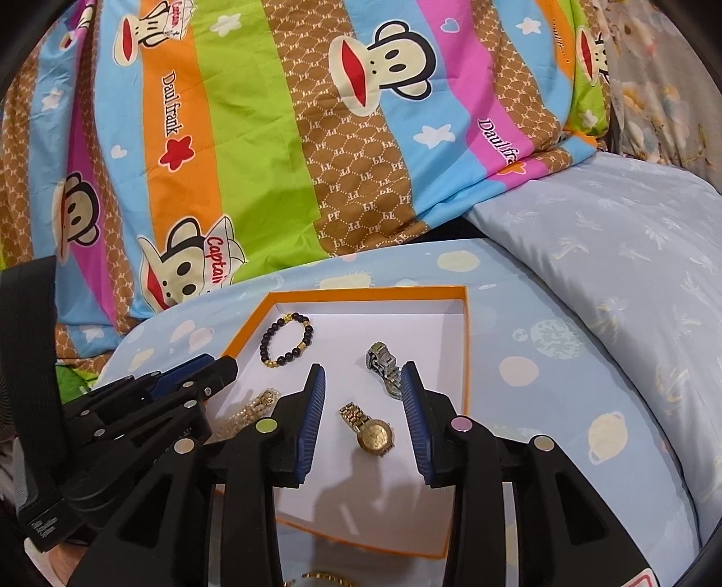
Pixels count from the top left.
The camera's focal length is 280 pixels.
The straight-line distance between the silver watch at pixel (383, 368) and the gold watch at pixel (370, 429) is 5 cm.
The point at (236, 157) appears at a camera distance of 37 cm.
Comparing the point at (457, 521) with the gold watch at pixel (370, 429), the object at greater depth is the gold watch at pixel (370, 429).
The silver watch at pixel (383, 368) sits 20 cm from the camera.
By my estimate, the point at (498, 149) is 37 cm from the camera.
A string stretched from the point at (563, 446) to the point at (460, 435) would measure 13 cm.
The point at (181, 373) sits 16 cm from the camera.
The scene depth at the point at (460, 435) is 7 cm.
